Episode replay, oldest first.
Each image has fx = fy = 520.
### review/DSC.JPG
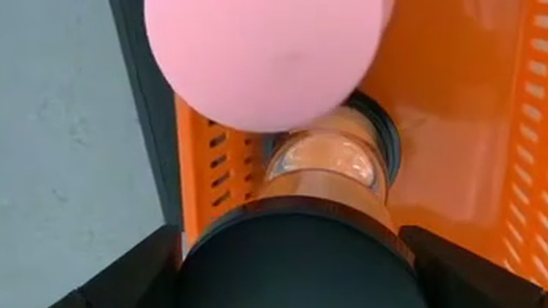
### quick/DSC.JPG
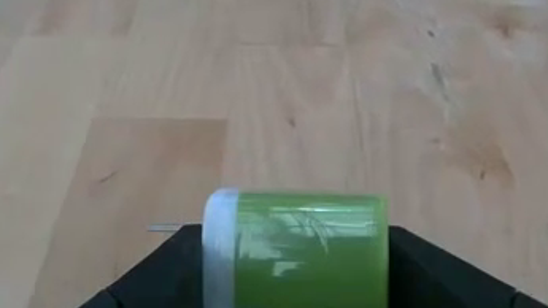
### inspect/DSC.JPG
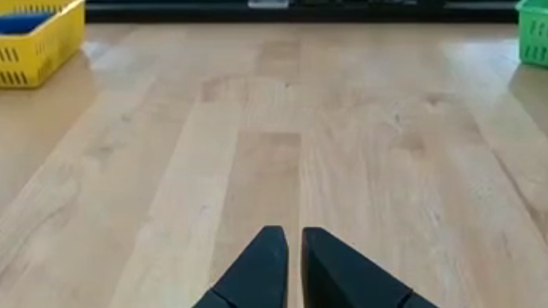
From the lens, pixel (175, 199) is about 33.4cm away.
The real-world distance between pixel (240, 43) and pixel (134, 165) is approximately 26.4cm.
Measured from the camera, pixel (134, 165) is 36.9cm away.
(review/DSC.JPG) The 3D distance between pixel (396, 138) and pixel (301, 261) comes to 10.3cm.
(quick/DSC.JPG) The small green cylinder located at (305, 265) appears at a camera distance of 8.5cm.
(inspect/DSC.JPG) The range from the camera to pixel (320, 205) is 32.8cm.
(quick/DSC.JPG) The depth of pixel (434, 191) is 16.2cm.
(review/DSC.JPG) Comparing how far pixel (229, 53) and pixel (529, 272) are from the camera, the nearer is pixel (229, 53).
